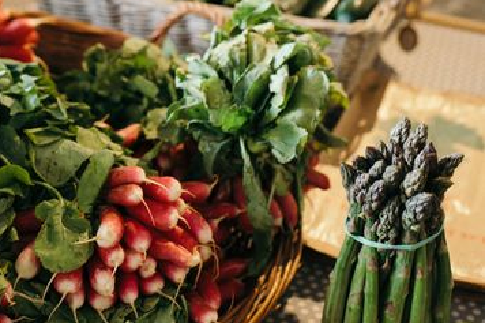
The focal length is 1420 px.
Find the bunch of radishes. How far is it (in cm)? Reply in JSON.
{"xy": [139, 247], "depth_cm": 104.0}
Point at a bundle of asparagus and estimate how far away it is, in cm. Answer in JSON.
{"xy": [393, 286], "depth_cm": 101.6}
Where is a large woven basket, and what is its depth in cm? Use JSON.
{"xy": [195, 30], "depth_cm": 145.8}
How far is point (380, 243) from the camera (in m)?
1.009
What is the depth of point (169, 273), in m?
1.060
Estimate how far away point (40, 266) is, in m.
1.043
